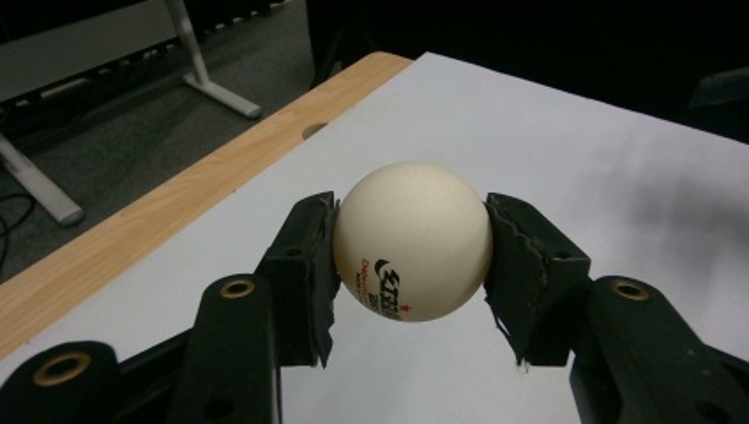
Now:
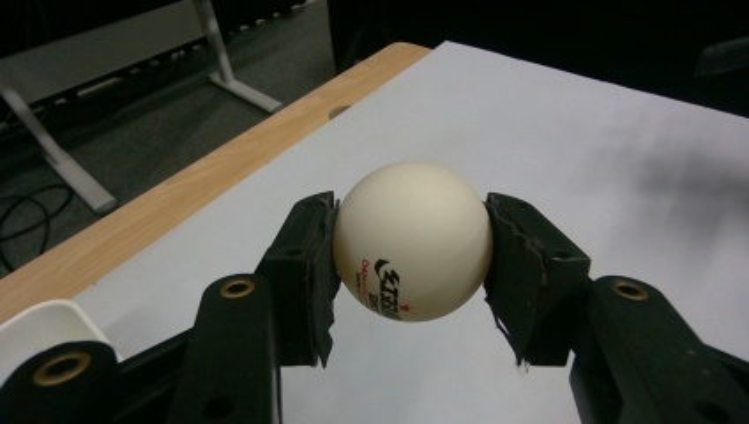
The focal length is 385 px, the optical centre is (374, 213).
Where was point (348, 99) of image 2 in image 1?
[325, 116]
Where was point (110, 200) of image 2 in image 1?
[76, 211]
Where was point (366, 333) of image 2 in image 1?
[339, 398]
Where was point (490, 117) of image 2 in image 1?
[473, 138]
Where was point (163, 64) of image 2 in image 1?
[134, 64]
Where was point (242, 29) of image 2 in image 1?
[219, 27]
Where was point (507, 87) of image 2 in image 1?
[491, 104]
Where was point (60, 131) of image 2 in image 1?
[21, 136]
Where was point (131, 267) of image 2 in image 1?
[73, 322]
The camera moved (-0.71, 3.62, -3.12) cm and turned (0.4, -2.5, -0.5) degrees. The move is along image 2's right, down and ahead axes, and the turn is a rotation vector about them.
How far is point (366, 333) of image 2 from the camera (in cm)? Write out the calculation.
Same point in image 1: (339, 398)
Lens distortion: small
With the camera's turn undone = (339, 398) rotated by (-0.4, 2.5, 0.5) degrees = (354, 400)
Shift in y = 400 - 333 = 67 px
Pixels from centre = 400 - 213 = 187 px
Depth = (focal length · move down - pixels from centre · move ahead) / shift = (385 · 3.62 - 187 · (-3.12)) / 67 = (1393.7 - (-583.44)) / 67 = 1977.14 / 67 = 29.5 cm
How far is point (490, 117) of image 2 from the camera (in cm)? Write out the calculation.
Same point in image 1: (473, 138)
Lens distortion: small
With the camera's turn undone = (473, 138) rotated by (-0.4, 2.5, 0.5) degrees = (492, 141)
Shift in y = 141 - 117 = 24 px
Pixels from centre = 141 - 213 = -72 px
Depth = (focal length · move down - pixels from centre · move ahead) / shift = (385 · 3.62 - (-72) · (-3.12)) / 24 = (1393.7 - 224.64) / 24 = 1169.06 / 24 = 48.7 cm
